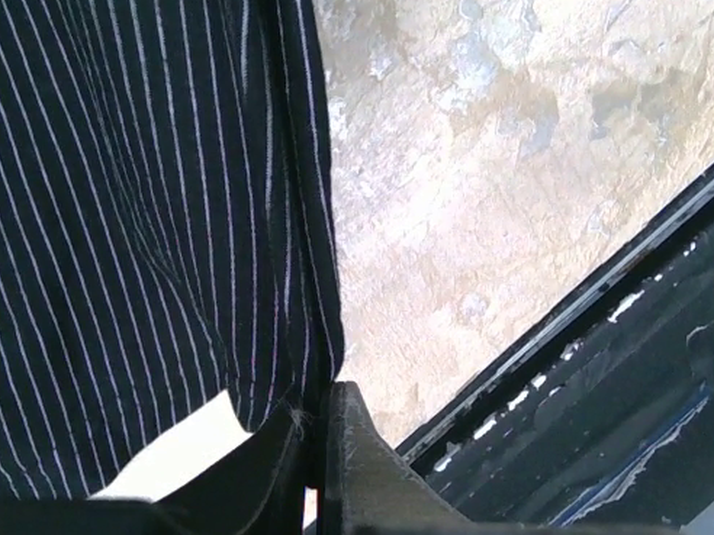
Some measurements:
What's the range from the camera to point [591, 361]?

9.2 in

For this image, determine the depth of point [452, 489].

9.1 in

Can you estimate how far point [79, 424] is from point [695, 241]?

8.8 in

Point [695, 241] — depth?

9.2 in

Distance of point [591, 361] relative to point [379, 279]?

3.6 in

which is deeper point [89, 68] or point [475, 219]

Point [475, 219]

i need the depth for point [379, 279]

8.0 in

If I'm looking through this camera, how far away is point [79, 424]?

7.3 in

